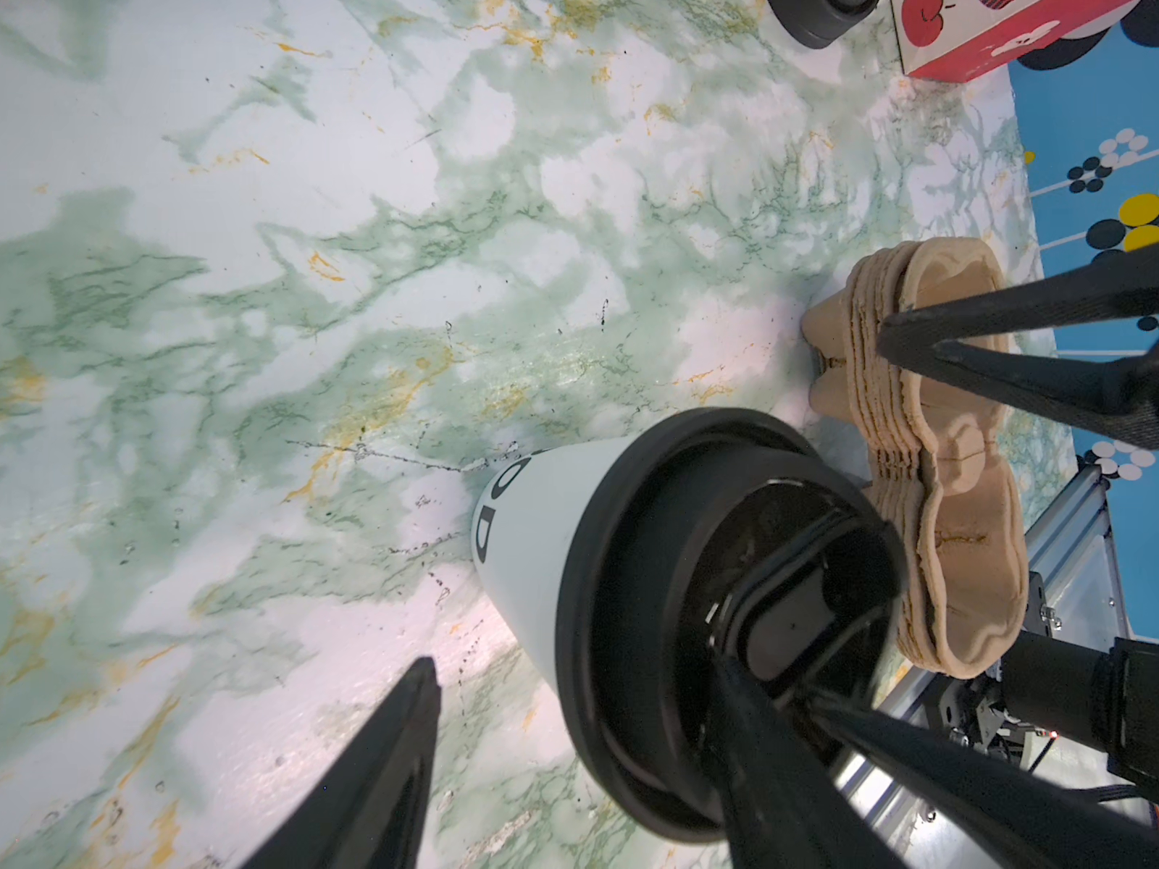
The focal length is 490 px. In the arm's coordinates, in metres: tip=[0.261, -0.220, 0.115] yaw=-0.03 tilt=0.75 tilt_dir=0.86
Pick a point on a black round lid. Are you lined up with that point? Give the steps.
Black round lid: pixel (673, 602)
Going straight down, the gripper lands at: (562, 683)
Gap right in the image: about 0.014 m
Gap up in the image: about 0.016 m
Image right, in the arm's axes = (cos(yaw), sin(yaw)) = (cos(-0.03), sin(-0.03)) = (1.000, -0.030)
Image up, in the arm's axes = (-sin(yaw), cos(yaw)) = (0.030, 1.000)
Move = gap right * image right + gap up * image up = 0.014 * (1.000, -0.030) + 0.016 * (0.030, 1.000) = (0.014, 0.016) m
Goal = tip + move = (0.261, -0.220) + (0.014, 0.016) = (0.275, -0.204) m
Length of the move = sqrt(0.014^2 + 0.016^2) = 0.021 m
Lined up (within 0.02 m)? 0.021 >= 0.02, so no
